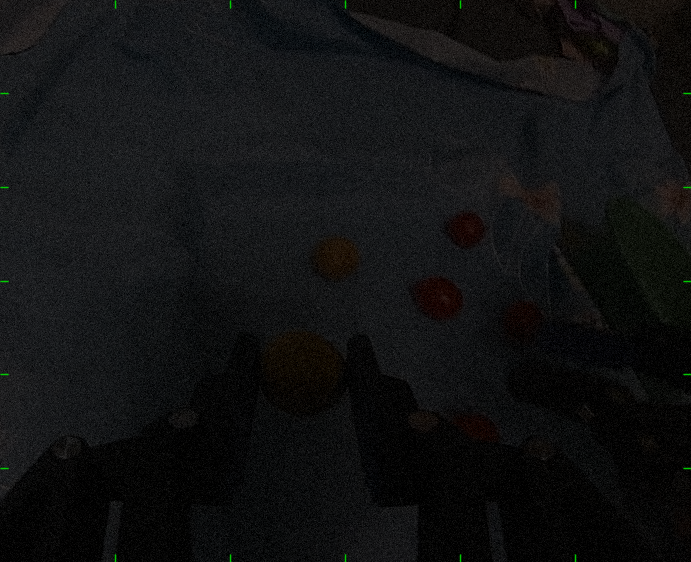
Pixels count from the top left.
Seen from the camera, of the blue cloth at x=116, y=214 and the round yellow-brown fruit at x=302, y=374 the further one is the blue cloth.
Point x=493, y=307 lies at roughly 0.268 m from the camera.
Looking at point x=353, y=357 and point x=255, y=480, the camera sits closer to point x=353, y=357.
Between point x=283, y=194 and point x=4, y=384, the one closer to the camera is point x=4, y=384.
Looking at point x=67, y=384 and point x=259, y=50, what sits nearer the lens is point x=67, y=384.
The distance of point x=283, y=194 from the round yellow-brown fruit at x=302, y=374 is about 0.168 m.
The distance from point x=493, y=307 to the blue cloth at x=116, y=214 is 0.248 m.
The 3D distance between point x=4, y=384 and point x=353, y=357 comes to 0.159 m.
